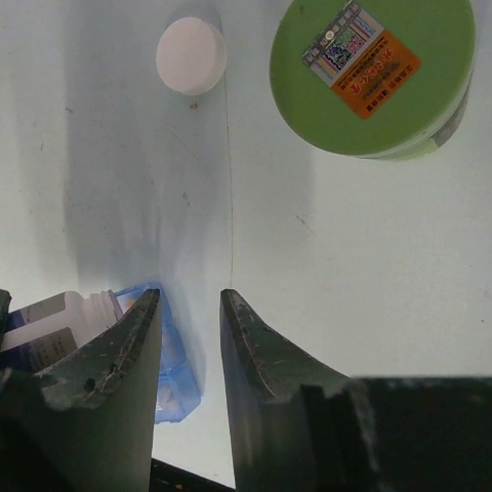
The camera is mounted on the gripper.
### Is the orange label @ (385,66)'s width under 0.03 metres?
Yes

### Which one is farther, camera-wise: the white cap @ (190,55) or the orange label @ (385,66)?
The white cap

